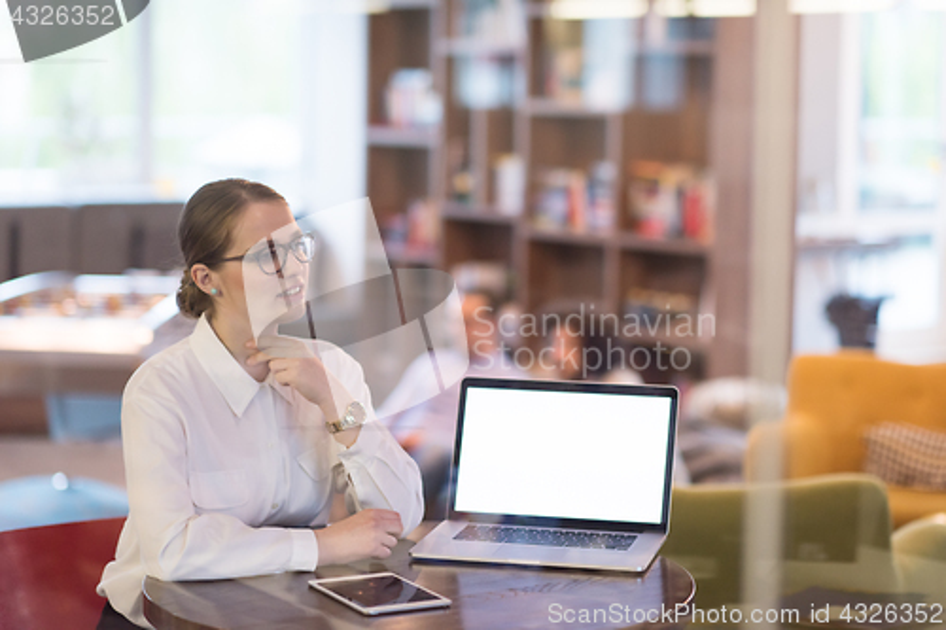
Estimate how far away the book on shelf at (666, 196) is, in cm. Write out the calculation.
Endpoints: (628, 201), (714, 201)
True size ≈ 28.0 cm
Size in the image = 714 − 628 = 86 px
Focal length ≈ 2470 px
Distance from the camera = focal length × true size ÷ size in the image = 2470 × 28.0 ÷ 86 = 804.2 cm
